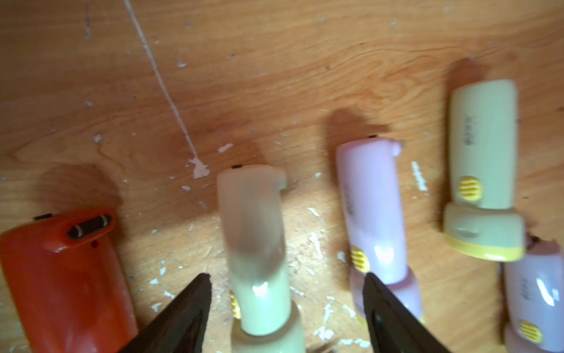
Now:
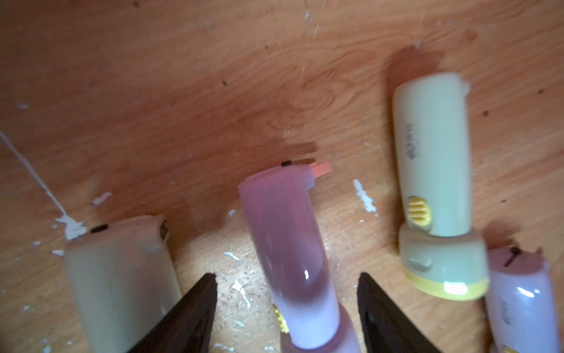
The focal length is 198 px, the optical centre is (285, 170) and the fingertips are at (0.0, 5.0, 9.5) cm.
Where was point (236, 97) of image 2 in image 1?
[334, 81]
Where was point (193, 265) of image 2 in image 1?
[283, 214]
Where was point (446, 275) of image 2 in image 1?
[490, 240]
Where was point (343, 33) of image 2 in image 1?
[418, 41]
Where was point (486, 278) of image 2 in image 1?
[521, 245]
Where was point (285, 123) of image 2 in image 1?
[367, 107]
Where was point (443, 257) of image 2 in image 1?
[489, 226]
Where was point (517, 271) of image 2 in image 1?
[538, 252]
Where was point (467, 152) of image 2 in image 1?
[514, 145]
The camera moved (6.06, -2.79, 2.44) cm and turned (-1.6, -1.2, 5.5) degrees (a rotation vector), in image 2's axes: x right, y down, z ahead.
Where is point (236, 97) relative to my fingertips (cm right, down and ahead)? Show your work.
In image 1: (334, 81)
Lens distortion: small
With the camera's turn undone = (334, 81) rotated by (1.6, 1.2, -5.5) degrees = (330, 69)
Parallax in x = 330 - 236 = 94 px
Pixels from centre = 330 - 285 = 45 px
Depth = (focal length · move right - pixels from centre · move ahead) / parallax = (198 · 6.06 - 45 · 2.44) / 94 = (1199.88 - 109.8) / 94 = 1090.08 / 94 = 11.6 cm
Right of the camera ≈ -2.9 cm
Down from the camera ≈ -4.0 cm
Offset = (right, down, depth) - fingertips = (-2.9, -4.0, 11.6) - (0.0, 5.0, 9.5) = (-2.9, -9.0, 2.1) cm
If I closed now, would that point be between the fingertips? no
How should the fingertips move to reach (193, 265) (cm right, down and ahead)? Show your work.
In image 1: (283, 214)
Lens distortion: small
With the camera's turn undone = (283, 214) rotated by (1.6, 1.2, -5.5) degrees = (291, 208)
Parallax in x = 291 - 193 = 98 px
Pixels from centre = 291 - 285 = 6 px
Depth = (focal length · move right - pixels from centre · move ahead) / parallax = (198 · 6.06 - 6 · 2.44) / 98 = (1199.88 - 14.64) / 98 = 1185.24 / 98 = 12.1 cm
Right of the camera ≈ -5.7 cm
Down from the camera ≈ 5.4 cm
Offset = (right, down, depth) - fingertips = (-5.7, 5.4, 12.1) - (0.0, 5.0, 9.5) = (-5.7, 0.4, 2.6) cm
If I closed now, would that point be between the fingertips? no
